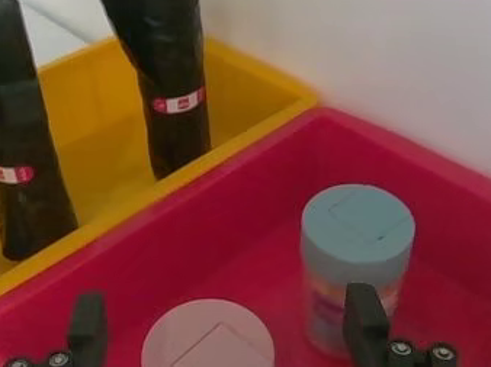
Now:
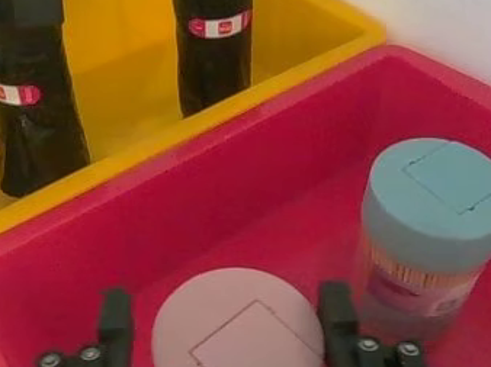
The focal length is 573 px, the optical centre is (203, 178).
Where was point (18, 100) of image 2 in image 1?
[15, 179]
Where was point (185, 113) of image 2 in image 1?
[156, 177]
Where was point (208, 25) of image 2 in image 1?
[169, 103]
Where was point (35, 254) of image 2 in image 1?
[39, 305]
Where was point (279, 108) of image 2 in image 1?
[231, 168]
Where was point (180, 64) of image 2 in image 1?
[149, 135]
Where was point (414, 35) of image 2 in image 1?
[341, 97]
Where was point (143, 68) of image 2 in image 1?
[118, 139]
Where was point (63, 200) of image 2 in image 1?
[59, 259]
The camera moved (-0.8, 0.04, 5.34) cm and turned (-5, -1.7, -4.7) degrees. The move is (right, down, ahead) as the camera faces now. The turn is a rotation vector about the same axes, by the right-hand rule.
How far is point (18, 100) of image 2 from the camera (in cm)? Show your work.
In image 1: (15, 179)
Lens distortion: small
Without the rotation = (15, 179) rotated by (5, 1.7, 4.7) degrees = (35, 114)
Disparity in x = 35 - 18 = 17 px
Pixels from centre = 35 - 203 = -168 px
Depth = (focal length * move right - pixels from centre * move ahead) / disparity = (573 * (-0.8) - (-168) * 5.34) / 17 = (-458.4 - (-897.12)) / 17 = 438.72 / 17 = 25.8 cm
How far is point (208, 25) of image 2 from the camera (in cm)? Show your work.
In image 1: (169, 103)
Lens distortion: small
Without the rotation = (169, 103) rotated by (5, 1.7, 4.7) degrees = (194, 50)
Disparity in y = 50 - 25 = 25 px
Pixels from centre = 50 - 178 = -128 px
Depth = (focal length * move down - pixels from centre * move ahead) / disparity = (573 * 0.04 - (-128) * 5.34) / 25 = (22.92 - (-683.52)) / 25 = 706.44 / 25 = 28.3 cm
